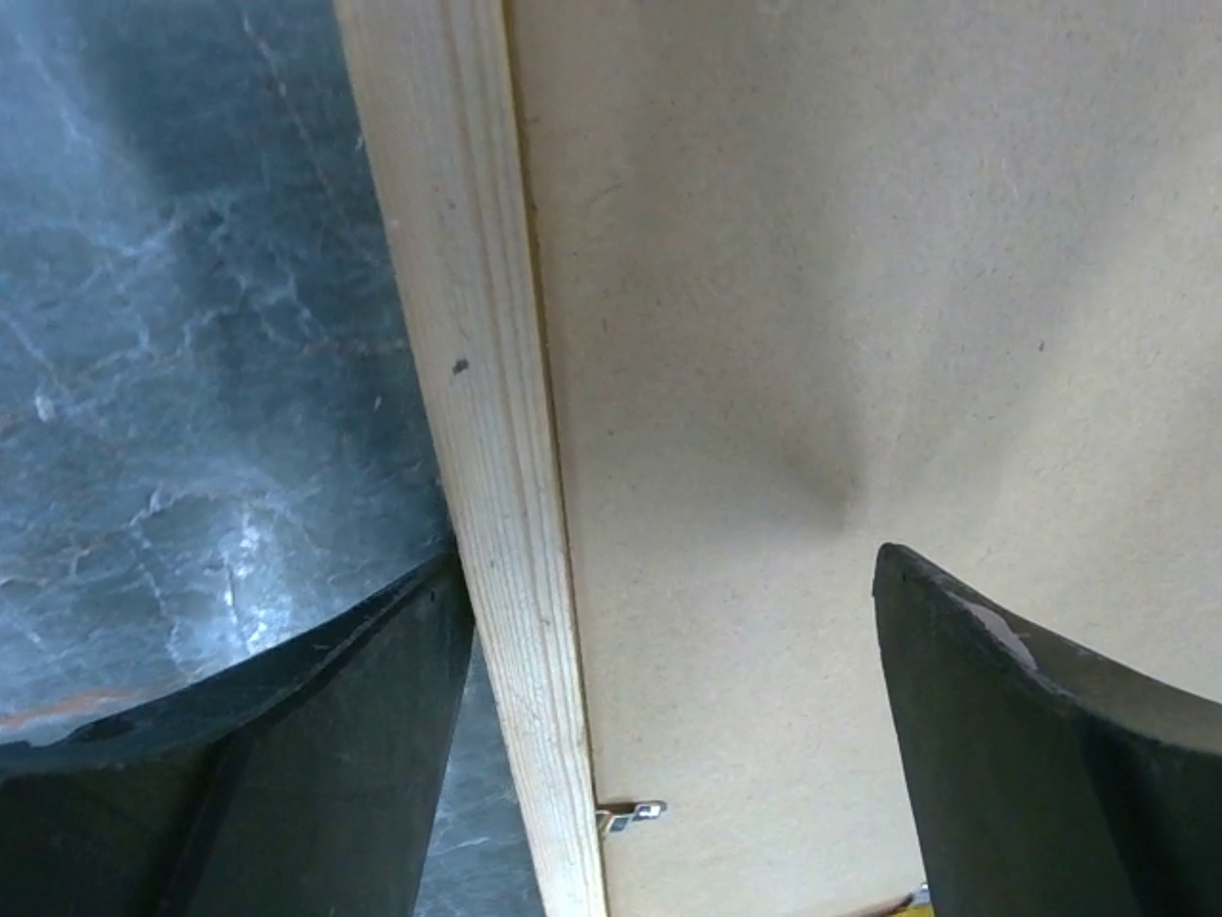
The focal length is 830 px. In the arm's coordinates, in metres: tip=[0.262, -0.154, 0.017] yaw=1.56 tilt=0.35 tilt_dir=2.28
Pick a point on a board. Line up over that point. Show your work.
Board: pixel (1005, 287)
Spot straight below the gripper: (661, 539)
Gap right in the image ~ 0.059 m
Gap up in the image ~ 0.046 m
Image right, in the arm's axes = (cos(yaw), sin(yaw)) = (cos(1.56), sin(1.56)) = (0.011, 1.000)
Image up, in the arm's axes = (-sin(yaw), cos(yaw)) = (-1.000, 0.011)
Move = gap right * image right + gap up * image up = 0.059 * (0.011, 1.000) + 0.046 * (-1.000, 0.011) = (-0.045, 0.060) m
Goal = tip + move = (0.262, -0.154) + (-0.045, 0.060) = (0.217, -0.094) m
Distance to move = sqrt((-0.045)**2 + 0.060**2) = 0.075 m
Lined up before moving (within 0.02 m)? 0.075 >= 0.02, so no
